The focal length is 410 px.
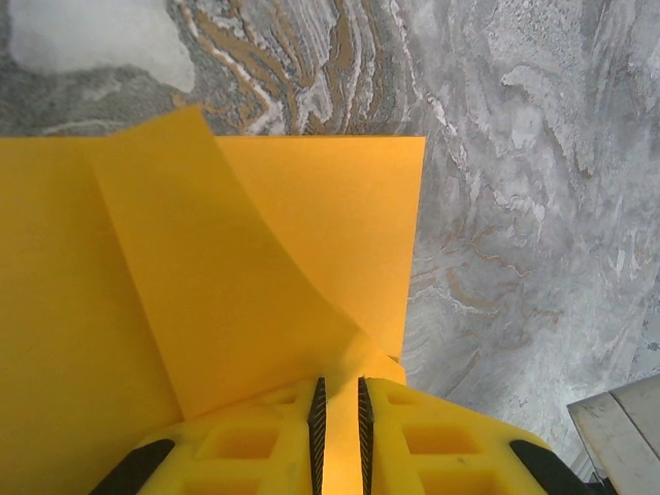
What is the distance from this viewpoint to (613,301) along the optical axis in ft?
1.079

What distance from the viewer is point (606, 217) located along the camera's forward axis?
0.825ft

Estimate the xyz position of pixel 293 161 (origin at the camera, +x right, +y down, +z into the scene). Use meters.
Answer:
(-0.008, -0.016, 0.073)

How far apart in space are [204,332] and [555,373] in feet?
0.821

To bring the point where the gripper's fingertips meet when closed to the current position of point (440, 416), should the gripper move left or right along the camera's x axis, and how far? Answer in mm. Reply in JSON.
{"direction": "right", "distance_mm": 17}

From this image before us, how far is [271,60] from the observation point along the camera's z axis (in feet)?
0.223

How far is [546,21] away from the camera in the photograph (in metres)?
0.134

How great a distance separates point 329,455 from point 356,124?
0.081 meters

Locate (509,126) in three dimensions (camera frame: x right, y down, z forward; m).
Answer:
(0.058, -0.040, 0.133)

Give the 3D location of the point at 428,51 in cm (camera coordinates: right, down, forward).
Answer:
(2.2, -4.7, 9.5)

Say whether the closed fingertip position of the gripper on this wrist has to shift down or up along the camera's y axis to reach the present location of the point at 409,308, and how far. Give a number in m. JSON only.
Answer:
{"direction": "up", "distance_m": 0.018}

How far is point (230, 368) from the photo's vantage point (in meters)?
0.074

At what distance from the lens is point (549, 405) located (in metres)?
0.259

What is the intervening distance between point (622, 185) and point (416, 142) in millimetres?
235

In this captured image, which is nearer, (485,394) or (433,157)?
(433,157)

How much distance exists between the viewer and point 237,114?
0.216 ft

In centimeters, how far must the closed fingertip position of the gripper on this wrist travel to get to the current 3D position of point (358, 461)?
3.2

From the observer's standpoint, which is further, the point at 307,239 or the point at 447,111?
the point at 447,111

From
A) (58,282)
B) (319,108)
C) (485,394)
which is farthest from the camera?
(485,394)

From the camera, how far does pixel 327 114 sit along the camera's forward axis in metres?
0.079

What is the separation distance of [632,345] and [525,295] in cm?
41.0

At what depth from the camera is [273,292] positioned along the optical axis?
0.251ft

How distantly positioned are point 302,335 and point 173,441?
0.031 meters

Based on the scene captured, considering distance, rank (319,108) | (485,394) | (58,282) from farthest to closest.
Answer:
(485,394)
(319,108)
(58,282)

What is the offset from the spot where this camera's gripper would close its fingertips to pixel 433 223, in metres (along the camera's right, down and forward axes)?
(0.026, -0.042, 0.021)

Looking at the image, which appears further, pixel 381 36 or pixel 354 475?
pixel 354 475

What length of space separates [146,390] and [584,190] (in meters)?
0.217
